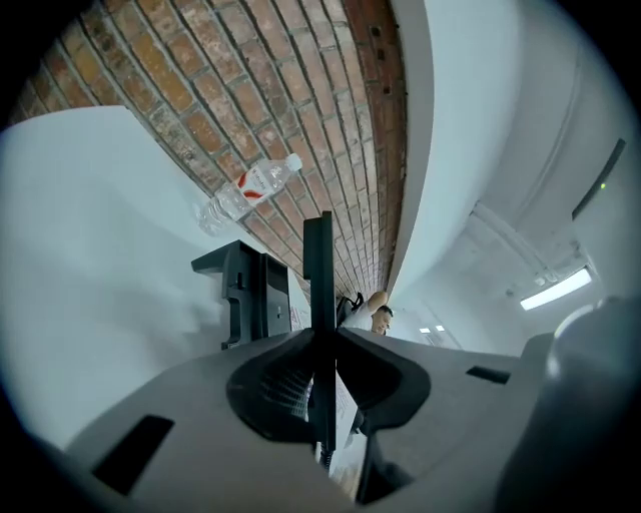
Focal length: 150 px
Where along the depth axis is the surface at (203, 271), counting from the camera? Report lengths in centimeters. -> Around 17.8 cm.
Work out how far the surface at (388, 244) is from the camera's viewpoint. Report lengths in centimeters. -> The surface at (388, 244) sits about 108.8 cm away.
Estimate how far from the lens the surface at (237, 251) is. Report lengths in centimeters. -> It's about 15.5 cm away.
